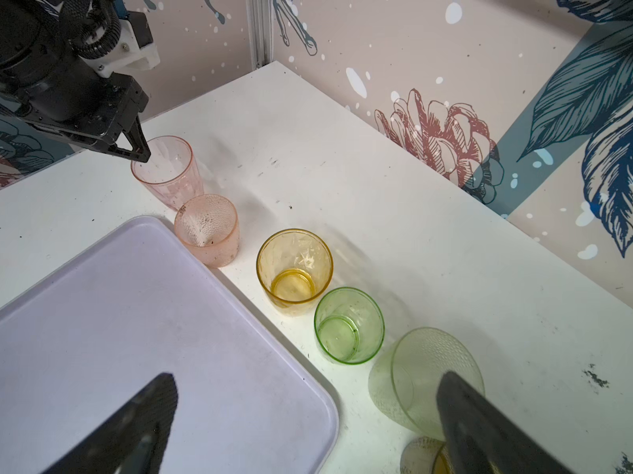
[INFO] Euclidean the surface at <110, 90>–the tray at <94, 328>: 256 millimetres
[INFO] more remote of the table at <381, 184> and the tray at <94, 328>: The table
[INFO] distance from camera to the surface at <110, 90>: 244 millimetres
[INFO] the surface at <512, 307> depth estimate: 391 millimetres
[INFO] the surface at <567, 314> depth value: 396 millimetres
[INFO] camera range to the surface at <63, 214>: 385 millimetres
